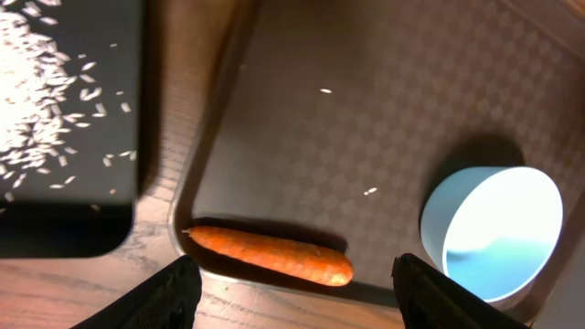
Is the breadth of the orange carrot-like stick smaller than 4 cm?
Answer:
Yes.
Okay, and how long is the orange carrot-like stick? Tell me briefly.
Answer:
close to 13.0 cm
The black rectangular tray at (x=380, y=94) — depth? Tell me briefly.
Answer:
Maybe 23.4 cm.
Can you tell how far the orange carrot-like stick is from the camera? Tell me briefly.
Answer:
Close to 22.4 cm.
